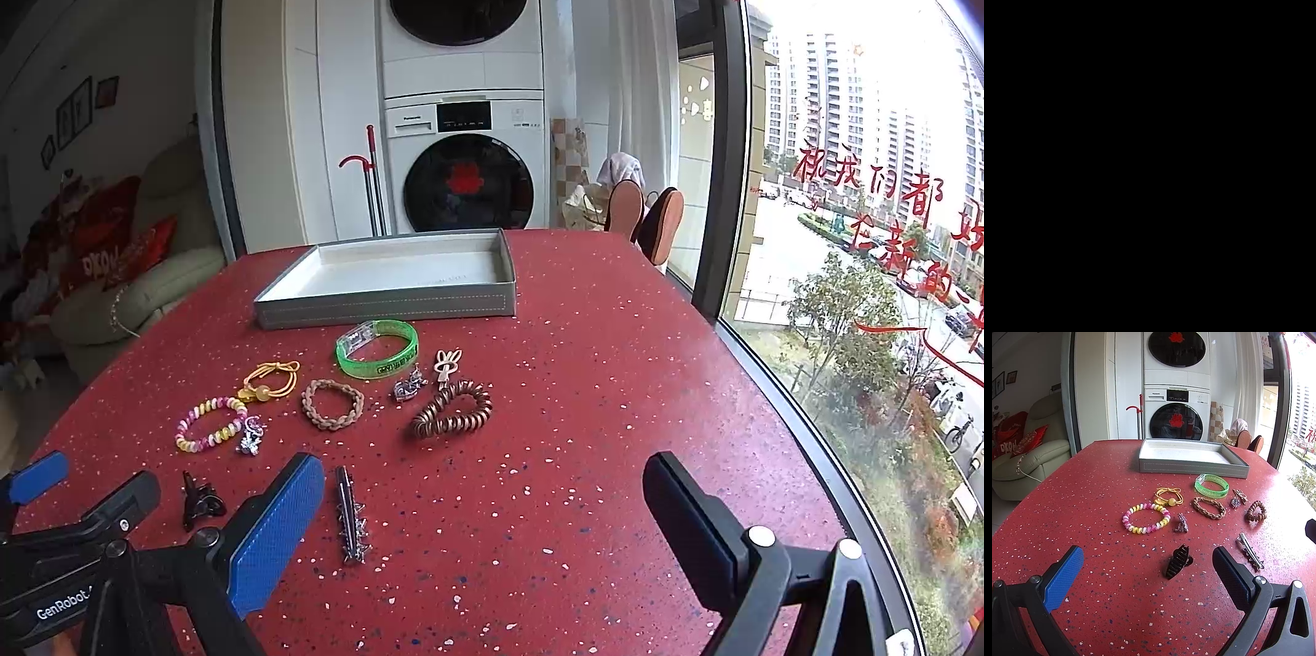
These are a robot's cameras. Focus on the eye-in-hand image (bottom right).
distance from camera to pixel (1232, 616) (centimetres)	11
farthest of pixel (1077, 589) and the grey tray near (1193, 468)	grey tray near (1193, 468)
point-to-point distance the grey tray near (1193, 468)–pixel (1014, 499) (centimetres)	145
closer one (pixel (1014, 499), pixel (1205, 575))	pixel (1205, 575)
